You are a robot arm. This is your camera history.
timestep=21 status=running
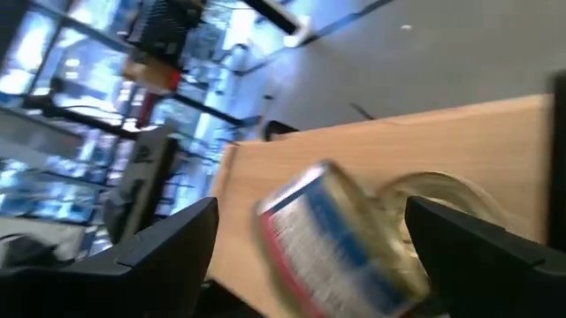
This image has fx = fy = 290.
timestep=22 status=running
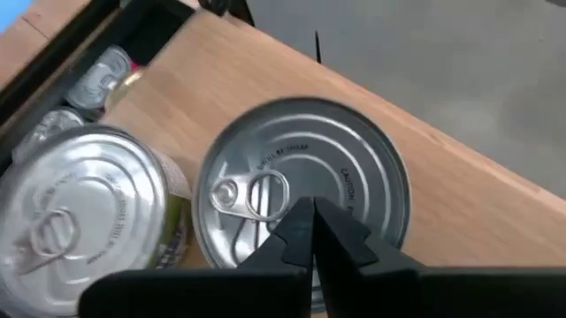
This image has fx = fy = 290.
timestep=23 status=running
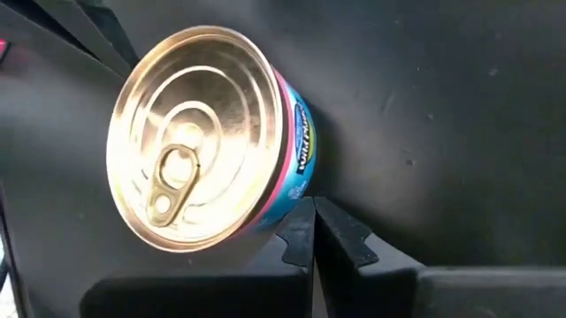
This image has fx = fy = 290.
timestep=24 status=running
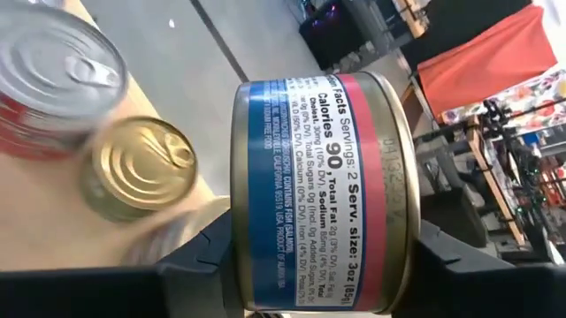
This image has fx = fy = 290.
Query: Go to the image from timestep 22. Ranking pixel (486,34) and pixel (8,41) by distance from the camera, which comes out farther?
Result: pixel (486,34)
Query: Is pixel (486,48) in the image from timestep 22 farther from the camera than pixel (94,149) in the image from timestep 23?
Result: yes
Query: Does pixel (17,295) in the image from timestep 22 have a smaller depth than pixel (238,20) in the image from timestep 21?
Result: yes
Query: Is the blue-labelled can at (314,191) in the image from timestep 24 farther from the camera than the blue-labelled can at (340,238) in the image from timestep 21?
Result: no
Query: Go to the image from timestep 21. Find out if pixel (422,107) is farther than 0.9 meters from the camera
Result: yes
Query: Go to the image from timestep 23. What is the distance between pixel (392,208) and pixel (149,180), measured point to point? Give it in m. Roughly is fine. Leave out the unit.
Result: 0.1
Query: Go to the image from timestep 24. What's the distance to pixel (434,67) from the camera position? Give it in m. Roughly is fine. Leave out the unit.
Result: 4.1
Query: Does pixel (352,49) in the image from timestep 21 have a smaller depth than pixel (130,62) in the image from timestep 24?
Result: no
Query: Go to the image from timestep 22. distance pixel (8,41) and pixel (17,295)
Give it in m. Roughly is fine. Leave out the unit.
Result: 0.5
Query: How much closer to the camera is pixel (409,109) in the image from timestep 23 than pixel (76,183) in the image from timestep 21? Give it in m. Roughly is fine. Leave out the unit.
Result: 2.9
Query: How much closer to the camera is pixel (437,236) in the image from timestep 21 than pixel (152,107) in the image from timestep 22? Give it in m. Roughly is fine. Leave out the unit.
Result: 0.1
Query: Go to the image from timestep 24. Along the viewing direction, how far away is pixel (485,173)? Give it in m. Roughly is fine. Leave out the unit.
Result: 2.8
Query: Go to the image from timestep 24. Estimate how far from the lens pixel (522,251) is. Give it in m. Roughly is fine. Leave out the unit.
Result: 3.3
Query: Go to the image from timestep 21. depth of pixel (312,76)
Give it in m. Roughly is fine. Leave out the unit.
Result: 2.2
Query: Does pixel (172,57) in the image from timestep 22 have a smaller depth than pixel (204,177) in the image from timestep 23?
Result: no
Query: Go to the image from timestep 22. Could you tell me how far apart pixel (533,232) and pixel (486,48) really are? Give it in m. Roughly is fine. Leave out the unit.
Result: 1.4
